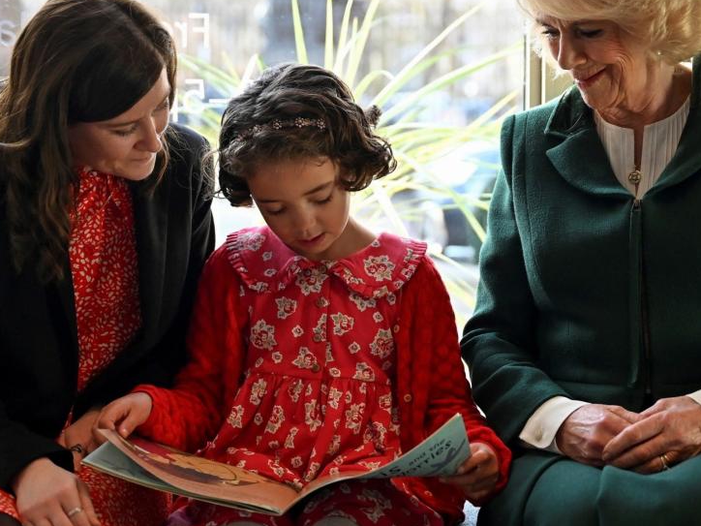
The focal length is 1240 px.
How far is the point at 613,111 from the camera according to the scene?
7.31 feet

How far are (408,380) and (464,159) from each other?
1188 mm

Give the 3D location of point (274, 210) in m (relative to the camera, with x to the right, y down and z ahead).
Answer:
(-0.13, -0.09, 2.06)

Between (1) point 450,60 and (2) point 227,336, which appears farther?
(1) point 450,60

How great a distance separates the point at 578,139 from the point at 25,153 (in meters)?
0.97

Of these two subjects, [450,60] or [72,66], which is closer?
[72,66]

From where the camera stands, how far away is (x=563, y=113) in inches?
91.1

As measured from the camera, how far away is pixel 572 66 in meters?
2.17

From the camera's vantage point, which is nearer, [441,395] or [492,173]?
[441,395]

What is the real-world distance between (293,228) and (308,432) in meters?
0.35

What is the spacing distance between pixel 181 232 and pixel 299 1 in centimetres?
126

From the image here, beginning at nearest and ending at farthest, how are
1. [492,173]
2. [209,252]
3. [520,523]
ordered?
[520,523]
[209,252]
[492,173]

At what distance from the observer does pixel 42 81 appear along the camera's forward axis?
2.03 metres

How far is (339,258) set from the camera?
2195 millimetres

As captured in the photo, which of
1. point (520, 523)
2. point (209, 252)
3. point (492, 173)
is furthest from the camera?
point (492, 173)

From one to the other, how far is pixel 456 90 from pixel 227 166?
1.30m

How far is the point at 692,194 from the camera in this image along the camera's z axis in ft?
7.02

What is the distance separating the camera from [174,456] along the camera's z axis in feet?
6.37

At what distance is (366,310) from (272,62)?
1.30m

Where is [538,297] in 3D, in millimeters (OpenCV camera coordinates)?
(340, 63, 2246)

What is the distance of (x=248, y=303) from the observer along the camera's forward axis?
2.23m

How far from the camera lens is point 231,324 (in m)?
2.21

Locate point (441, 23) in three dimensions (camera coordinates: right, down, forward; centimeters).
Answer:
(24, -64, 329)
